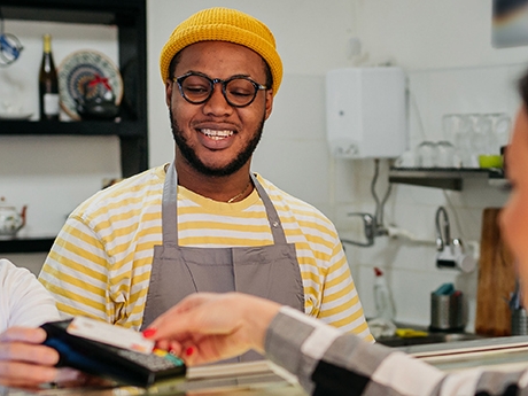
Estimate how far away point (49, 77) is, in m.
4.273
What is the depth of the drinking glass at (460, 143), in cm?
435.5
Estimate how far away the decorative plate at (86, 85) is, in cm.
433.6
